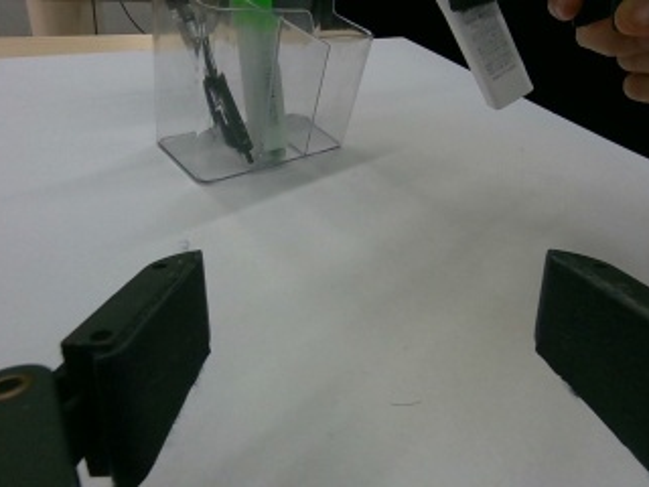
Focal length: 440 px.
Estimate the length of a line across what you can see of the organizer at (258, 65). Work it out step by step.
Real size ≈ 13.1 cm
Edge pixels: (155, 91), (355, 91)
Size in the image = 355 - 155 = 200 px
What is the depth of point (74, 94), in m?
0.314
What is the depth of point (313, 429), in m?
0.167
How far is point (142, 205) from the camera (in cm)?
24.0
